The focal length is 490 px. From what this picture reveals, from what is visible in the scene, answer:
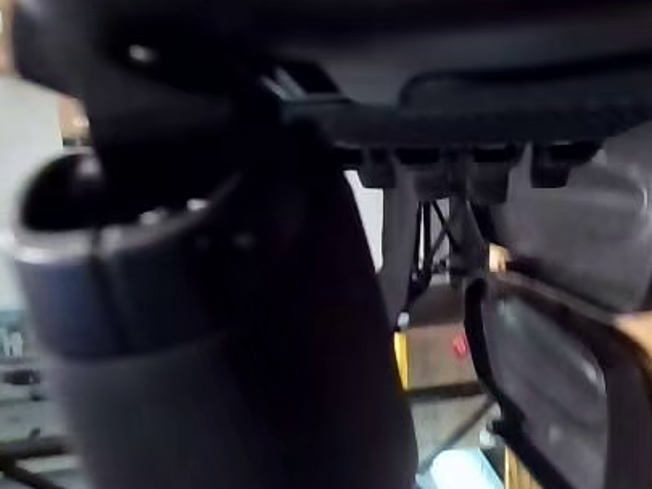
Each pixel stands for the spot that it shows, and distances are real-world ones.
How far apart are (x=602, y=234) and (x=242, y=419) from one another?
1.109ft

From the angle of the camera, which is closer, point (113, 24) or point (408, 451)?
point (113, 24)

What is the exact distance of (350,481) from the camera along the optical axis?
6.8cm

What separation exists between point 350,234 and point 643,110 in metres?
0.043

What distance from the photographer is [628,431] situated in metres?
0.321

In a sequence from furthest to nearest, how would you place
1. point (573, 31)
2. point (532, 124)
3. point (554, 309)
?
point (554, 309)
point (532, 124)
point (573, 31)

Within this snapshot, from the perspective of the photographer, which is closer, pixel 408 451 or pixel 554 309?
pixel 408 451

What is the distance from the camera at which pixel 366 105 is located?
6.3 cm

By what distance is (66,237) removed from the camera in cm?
5.4

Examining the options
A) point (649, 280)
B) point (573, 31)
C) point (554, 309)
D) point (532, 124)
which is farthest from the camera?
point (554, 309)

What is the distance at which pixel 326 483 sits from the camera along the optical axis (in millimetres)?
66

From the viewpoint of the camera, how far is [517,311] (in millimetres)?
471

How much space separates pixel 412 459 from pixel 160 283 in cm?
5.5

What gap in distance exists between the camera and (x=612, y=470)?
32.6 cm

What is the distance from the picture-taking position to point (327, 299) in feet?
0.218

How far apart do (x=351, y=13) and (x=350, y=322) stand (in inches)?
1.58

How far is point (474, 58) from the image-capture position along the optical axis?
0.051 meters

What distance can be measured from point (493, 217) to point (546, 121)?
47.8 centimetres

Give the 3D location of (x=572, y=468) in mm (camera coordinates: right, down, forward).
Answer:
(202, 186, 374)

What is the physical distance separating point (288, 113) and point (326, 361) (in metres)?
0.033

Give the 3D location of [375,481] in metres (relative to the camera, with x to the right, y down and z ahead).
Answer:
(0.008, 0.035, 0.072)

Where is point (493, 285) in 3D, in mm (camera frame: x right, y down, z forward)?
(189, 47, 529)

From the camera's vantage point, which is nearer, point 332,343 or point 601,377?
point 332,343
